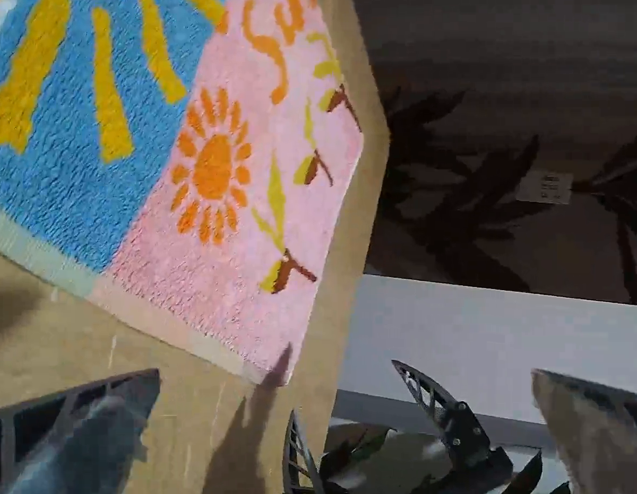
For this photo, is point x=506, y=314 or point x=45, y=73 closer to the camera?
point x=45, y=73
What's the spatial distance between point x=506, y=314 and point x=260, y=90? (Unit: millimetres) A rough figure will do.
approx. 626 millimeters
please estimate depth for point x=430, y=273
(Unit: millimetres) A rough figure will do.
approx. 1264 millimeters
Report the depth value at point x=260, y=90. (Unit: millimetres) A rough figure will do.
approx. 350 millimeters
How much distance lies between point x=198, y=63 and point x=45, y=73, point to point? (Unit: millimetres) A rough figure will do.
approx. 103 millimeters
What's the camera depth reading for point x=198, y=63? (Unit: millimetres) A rough figure will do.
approx. 285 millimeters
